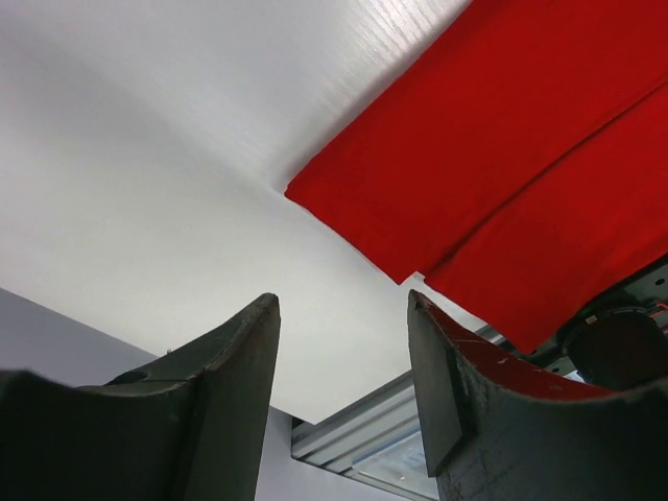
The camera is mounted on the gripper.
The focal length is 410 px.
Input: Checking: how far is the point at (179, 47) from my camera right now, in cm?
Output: 17.6
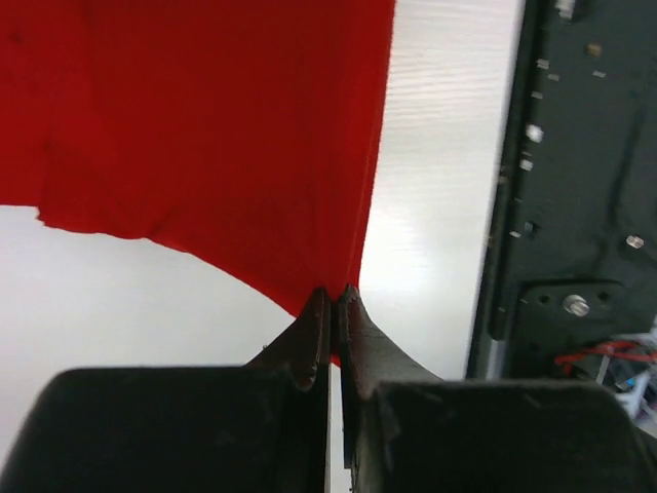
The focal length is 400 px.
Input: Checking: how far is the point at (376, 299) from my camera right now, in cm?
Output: 26.7
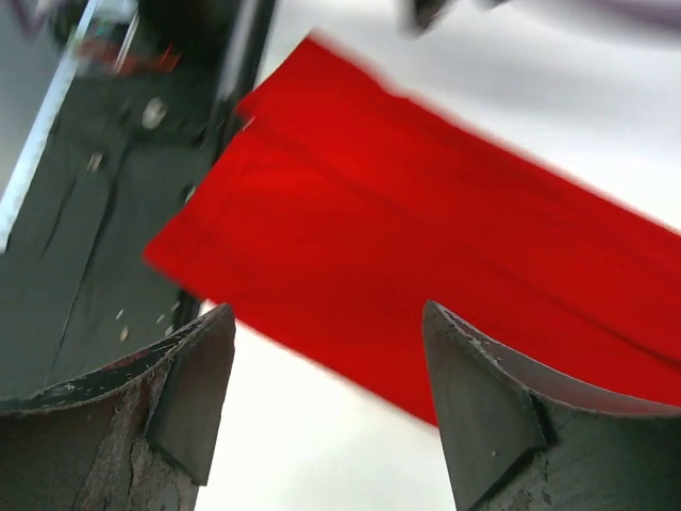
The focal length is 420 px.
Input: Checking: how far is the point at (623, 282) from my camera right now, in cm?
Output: 29.8
